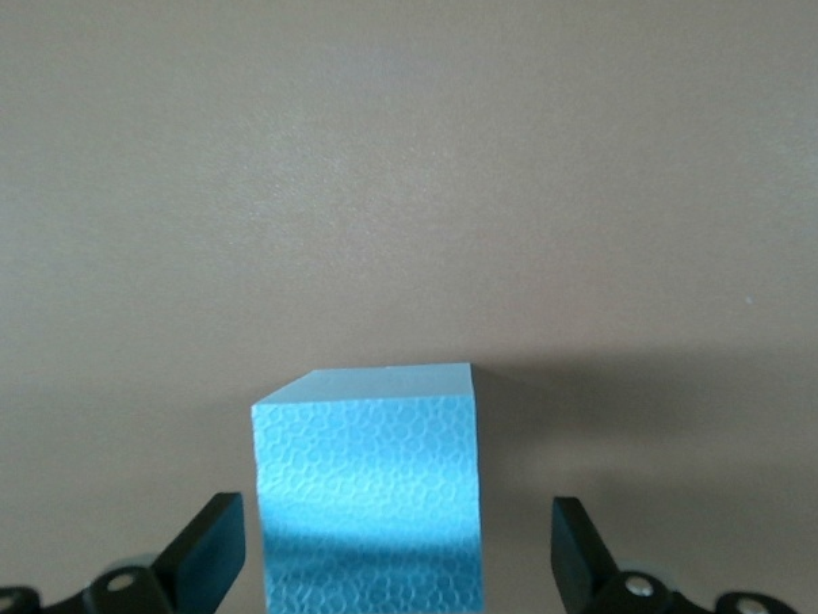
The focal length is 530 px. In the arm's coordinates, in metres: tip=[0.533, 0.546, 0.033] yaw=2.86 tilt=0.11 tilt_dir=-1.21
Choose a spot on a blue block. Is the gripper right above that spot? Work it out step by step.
Blue block: at (369, 494)
Where the gripper would land: (402, 507)
Offset right in the picture ~ -0.003 m
Offset up in the picture ~ 0.016 m
Picture right, in the arm's axes = (cos(yaw), sin(yaw)) = (cos(2.86), sin(2.86)) = (-0.961, 0.278)
Picture up, in the arm's axes = (-sin(yaw), cos(yaw)) = (-0.278, -0.961)
Move = offset right * picture right + offset up * picture up = -0.003 * (-0.961, 0.278) + 0.016 * (-0.278, -0.961) = (-0.002, -0.016) m
Goal = tip + move = (0.533, 0.546) + (-0.002, -0.016) = (0.531, 0.530) m
Length of the move = sqrt((-0.002)**2 + (-0.016)**2) = 0.016 m
Lined up (within 0.02 m)? 0.016 < 0.02, so yes
